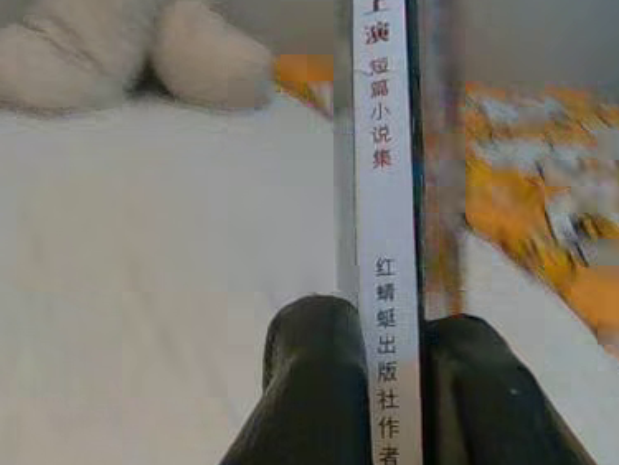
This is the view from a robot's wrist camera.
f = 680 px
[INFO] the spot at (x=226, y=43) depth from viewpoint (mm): 1030
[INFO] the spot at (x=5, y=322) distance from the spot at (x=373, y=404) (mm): 463
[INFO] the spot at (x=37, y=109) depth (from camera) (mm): 919
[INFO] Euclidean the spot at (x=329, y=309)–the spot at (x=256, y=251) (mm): 550
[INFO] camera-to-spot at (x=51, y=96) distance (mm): 941
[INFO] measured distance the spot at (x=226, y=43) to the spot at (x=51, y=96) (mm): 262
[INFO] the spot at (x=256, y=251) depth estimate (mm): 632
